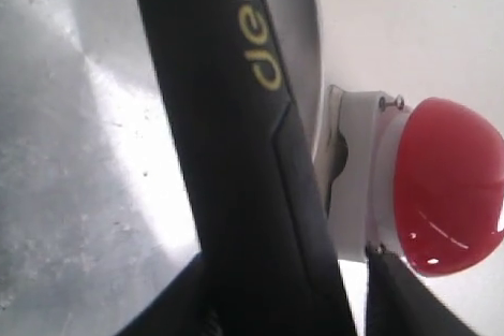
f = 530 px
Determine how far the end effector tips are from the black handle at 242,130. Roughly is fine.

Close to 2in.

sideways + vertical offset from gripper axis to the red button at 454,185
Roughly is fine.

Move 3in to the right and 1in down.

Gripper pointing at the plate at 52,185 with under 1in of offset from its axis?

No

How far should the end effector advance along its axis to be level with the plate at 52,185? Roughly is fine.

Approx. 1in.

